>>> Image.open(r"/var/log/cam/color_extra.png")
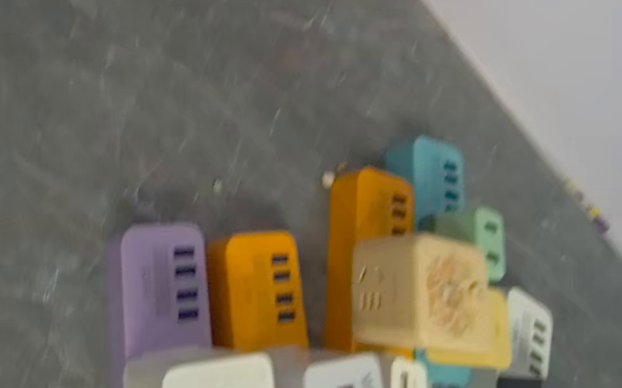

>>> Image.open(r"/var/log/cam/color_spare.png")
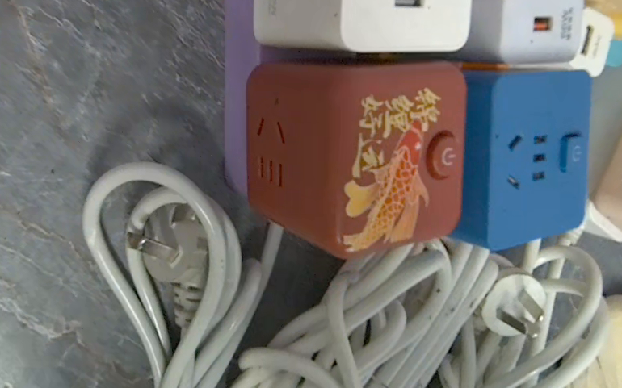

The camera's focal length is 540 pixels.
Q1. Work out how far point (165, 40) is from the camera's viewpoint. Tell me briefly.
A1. Somewhere near 8.7in.

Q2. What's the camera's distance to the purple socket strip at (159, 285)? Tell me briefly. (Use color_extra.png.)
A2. It's about 11.6in away.

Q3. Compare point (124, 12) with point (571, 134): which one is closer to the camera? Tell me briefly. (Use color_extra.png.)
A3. Pretty sure it's point (124, 12).

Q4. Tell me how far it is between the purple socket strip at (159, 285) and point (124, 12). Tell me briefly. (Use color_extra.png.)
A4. Just about 6.8in.

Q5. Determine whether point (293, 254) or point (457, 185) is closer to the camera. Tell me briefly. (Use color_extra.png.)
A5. That would be point (293, 254).

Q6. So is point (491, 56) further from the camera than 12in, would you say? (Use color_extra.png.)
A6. Yep.

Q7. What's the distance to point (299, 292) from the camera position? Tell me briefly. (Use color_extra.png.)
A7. Its depth is about 13.6in.

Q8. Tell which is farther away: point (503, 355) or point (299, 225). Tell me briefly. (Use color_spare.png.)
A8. Point (503, 355) is more distant.

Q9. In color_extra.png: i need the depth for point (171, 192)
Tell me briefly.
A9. Roughly 13.4in from the viewpoint.

